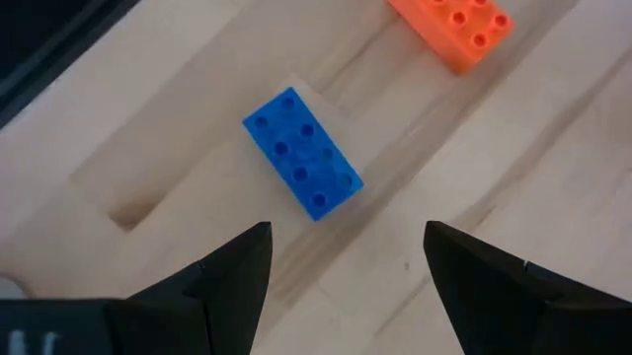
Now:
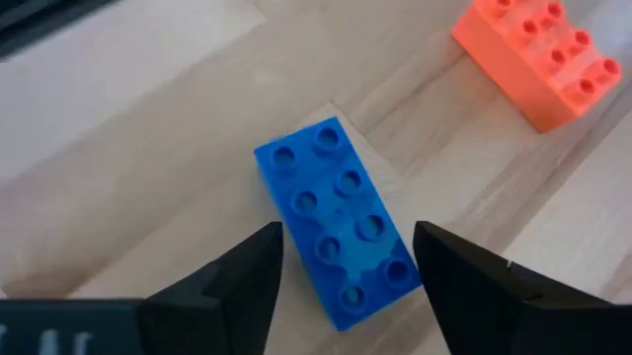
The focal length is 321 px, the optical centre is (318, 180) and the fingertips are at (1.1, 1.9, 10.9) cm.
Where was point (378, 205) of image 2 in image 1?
[329, 143]
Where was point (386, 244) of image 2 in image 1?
[336, 165]
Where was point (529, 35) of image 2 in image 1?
[437, 3]
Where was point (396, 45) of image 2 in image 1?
[343, 16]
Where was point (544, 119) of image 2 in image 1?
[457, 66]
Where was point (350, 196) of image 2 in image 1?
[308, 140]
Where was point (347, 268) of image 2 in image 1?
[313, 183]
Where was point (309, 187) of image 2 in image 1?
[281, 139]
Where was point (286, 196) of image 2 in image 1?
[268, 147]
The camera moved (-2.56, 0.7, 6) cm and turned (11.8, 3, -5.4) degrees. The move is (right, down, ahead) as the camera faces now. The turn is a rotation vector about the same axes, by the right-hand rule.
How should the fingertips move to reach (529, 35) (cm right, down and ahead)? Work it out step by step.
Match in image 1: (437, 3)
Lens distortion: small
Without the rotation = (437, 3) rotated by (-11.8, -3, 5.4) degrees = (421, 93)
Parallax in x = 421 − 529 = -108 px
Pixels from centre = 421 − 318 = 103 px
Depth = (focal length × move right − pixels from centre × move ahead) / parallax = (321 × (-2.56) − 103 × 6) / (-108) = (-821.76 − 618) / (-108) = -1439.76 / (-108) = 13.3 cm
Right of the camera ≈ 8.9 cm
Down from the camera ≈ -6.1 cm
Offset = (right, down, depth) − fingertips = (8.9, -6.1, 13.3) − (1.1, 1.9, 10.9) = (7.8, -8.0, 2.4) cm
Between the fingers? no
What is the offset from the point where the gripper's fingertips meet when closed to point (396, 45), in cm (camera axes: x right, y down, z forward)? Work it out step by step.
Match in image 1: (343, 16)
Lens distortion: small
Without the rotation = (343, 16) rotated by (-11.8, -3, 5.4) degrees = (336, 95)
Parallax in x = 336 − 396 = -60 px
Pixels from centre = 336 − 318 = 18 px
Depth = (focal length × move right − pixels from centre × move ahead) / parallax = (321 × (-2.56) − 18 × 6) / (-60) = (-821.76 − 108) / (-60) = -929.76 / (-60) = 15.5 cm
Right of the camera = (x − centre x) × depth / focal length = (396 − 318) × 15.5 / 321 = 3.8 cm
Down from the camera = (y − centre y) × depth / focal length = (45 − 180) × 15.5 / 321 = -6.5 cm
Offset = (right, down, depth) − fingertips = (3.8, -6.5, 15.5) − (1.1, 1.9, 10.9) = (2.7, -8.4, 4.6) cm
Between the fingers? no
